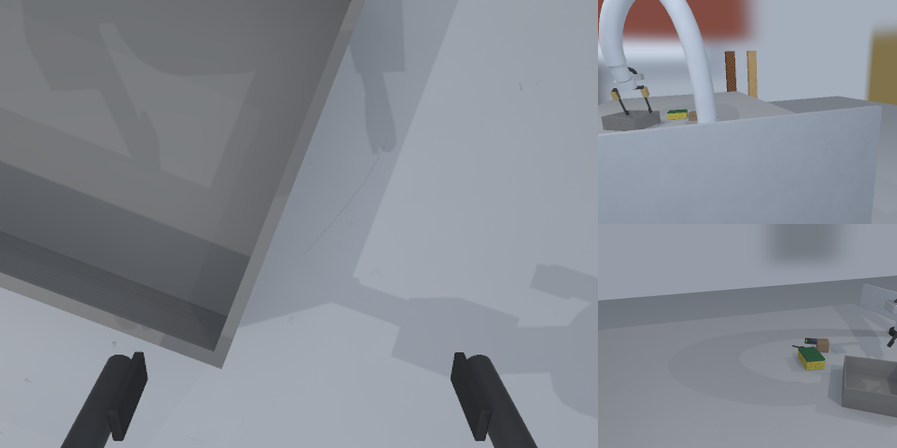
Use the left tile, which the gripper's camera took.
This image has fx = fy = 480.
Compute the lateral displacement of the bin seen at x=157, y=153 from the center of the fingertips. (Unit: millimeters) left 56 millimeters
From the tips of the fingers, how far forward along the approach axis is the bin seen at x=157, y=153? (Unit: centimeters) ~8.5 centimeters
